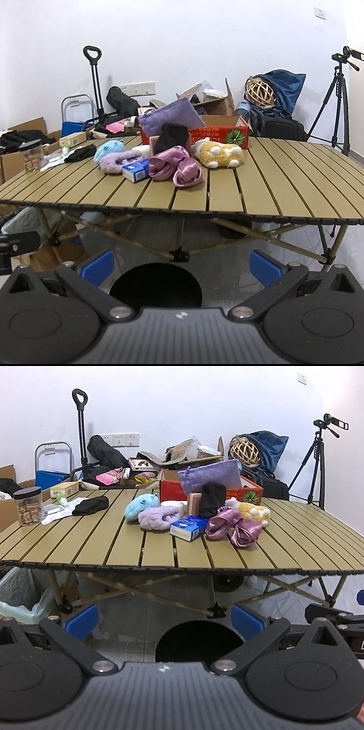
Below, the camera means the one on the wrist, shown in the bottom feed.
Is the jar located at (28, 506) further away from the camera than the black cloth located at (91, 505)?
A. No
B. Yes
A
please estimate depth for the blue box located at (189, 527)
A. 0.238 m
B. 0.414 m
B
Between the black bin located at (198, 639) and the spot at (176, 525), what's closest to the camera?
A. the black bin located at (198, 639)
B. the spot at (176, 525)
B
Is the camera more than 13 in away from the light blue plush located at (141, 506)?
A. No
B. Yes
B
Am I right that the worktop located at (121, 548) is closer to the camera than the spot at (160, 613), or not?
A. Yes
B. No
A
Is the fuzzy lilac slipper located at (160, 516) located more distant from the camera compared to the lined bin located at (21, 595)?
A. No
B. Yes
A
